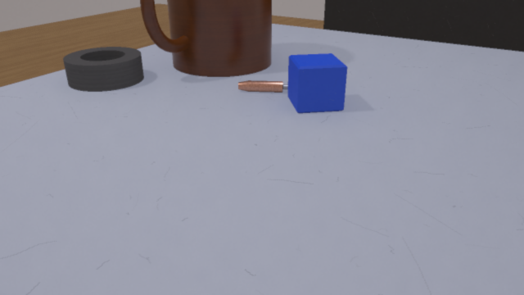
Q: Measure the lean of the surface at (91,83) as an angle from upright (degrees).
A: 0 degrees
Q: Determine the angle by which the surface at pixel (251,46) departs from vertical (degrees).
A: 0 degrees
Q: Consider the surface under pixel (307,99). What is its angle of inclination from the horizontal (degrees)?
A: 90 degrees
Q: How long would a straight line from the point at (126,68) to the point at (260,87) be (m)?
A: 0.10 m
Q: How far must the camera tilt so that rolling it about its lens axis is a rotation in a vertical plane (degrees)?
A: 26 degrees
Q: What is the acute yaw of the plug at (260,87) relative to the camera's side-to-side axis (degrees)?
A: 5 degrees
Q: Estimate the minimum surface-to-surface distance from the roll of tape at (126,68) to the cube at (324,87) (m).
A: 0.11 m
